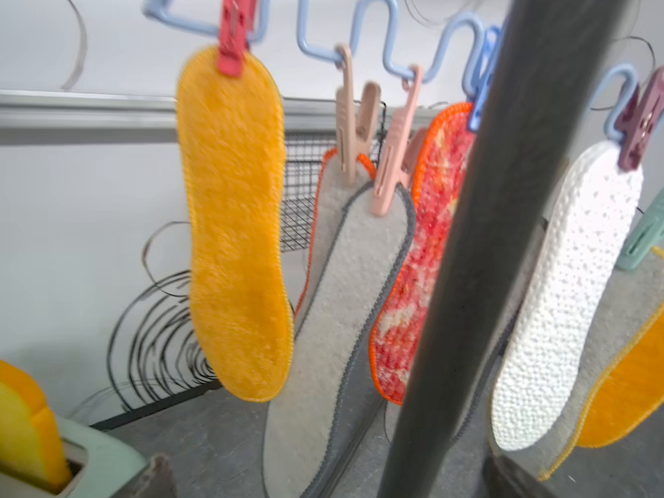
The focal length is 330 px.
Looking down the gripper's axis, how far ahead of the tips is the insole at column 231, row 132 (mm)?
97 millimetres
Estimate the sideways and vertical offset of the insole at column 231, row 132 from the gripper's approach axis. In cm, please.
left 4.3 centimetres and up 7.8 centimetres
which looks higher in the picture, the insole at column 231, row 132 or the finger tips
the insole at column 231, row 132
